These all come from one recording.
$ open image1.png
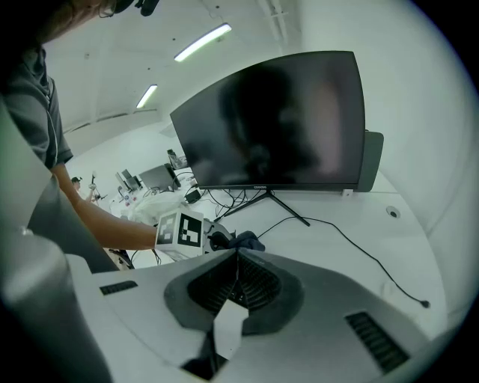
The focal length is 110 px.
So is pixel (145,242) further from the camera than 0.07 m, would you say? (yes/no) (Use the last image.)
Yes
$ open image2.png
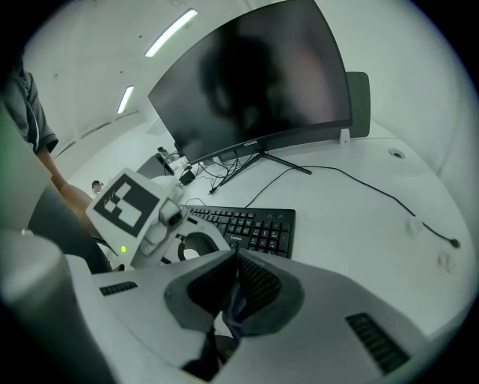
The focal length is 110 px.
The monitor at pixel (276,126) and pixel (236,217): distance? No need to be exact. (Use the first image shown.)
Somewhere around 0.35 m.
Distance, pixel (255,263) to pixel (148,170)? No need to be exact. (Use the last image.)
Around 1.20 m, point to point.
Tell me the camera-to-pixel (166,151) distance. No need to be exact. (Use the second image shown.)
Its depth is about 2.97 m.
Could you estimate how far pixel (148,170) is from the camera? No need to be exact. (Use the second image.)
It's about 0.87 m away.
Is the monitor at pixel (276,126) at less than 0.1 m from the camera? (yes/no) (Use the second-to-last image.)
No
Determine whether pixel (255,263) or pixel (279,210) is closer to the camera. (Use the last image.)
Pixel (255,263), by the look of it.
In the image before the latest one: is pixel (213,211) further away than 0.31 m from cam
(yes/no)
Yes
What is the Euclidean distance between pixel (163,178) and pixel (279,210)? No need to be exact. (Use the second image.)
About 0.54 m, straight-line.
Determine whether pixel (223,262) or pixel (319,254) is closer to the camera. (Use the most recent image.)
I'd say pixel (223,262).
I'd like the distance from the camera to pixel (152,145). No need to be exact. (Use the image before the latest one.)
Roughly 3.24 m from the viewpoint.
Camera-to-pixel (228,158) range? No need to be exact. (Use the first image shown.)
Looks like 0.37 m.
